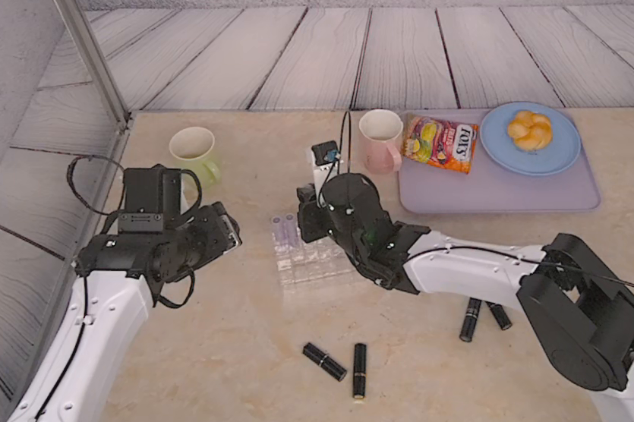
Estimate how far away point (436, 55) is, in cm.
115.9
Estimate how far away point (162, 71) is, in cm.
119.4
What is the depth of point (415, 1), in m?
1.07
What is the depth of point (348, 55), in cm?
115.9
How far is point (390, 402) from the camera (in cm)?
85.0
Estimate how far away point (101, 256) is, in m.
0.56
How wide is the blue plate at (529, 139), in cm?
20.3
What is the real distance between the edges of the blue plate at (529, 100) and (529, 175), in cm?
18.1
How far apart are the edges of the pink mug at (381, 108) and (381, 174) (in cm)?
12.5
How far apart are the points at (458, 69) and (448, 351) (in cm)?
56.9
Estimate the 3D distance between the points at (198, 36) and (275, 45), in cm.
15.1
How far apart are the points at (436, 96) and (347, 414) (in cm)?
67.2
